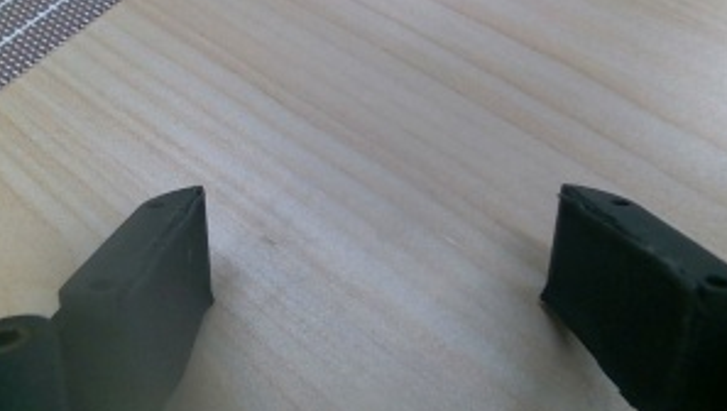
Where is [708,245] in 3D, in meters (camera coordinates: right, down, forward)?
(0.072, 0.008, 0.115)

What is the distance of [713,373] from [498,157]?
0.212 feet

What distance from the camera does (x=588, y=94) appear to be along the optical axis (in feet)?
0.44

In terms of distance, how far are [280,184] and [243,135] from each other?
0.02 meters

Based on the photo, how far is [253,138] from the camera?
122 mm

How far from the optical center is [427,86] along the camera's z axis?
5.20 inches

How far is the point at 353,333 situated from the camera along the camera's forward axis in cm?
10.2

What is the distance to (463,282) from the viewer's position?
0.355ft

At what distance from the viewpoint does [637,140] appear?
0.416 feet

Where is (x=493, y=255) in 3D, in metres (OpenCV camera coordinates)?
(0.027, 0.010, 0.111)

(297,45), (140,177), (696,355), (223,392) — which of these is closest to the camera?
(696,355)

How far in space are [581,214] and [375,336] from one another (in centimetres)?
4.3

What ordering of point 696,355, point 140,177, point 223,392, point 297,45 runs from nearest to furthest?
point 696,355
point 223,392
point 140,177
point 297,45

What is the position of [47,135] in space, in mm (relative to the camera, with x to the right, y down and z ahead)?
(-75, -16, 120)

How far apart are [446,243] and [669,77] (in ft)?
0.25

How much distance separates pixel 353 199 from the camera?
0.12 meters

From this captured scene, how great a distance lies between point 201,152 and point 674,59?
0.12m

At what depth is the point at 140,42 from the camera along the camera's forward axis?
0.444 feet

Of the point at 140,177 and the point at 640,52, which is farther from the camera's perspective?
the point at 640,52

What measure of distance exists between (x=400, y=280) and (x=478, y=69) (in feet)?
0.20

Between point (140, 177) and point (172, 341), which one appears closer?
point (172, 341)

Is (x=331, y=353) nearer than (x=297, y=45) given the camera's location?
Yes

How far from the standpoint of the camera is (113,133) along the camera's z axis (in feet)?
0.40
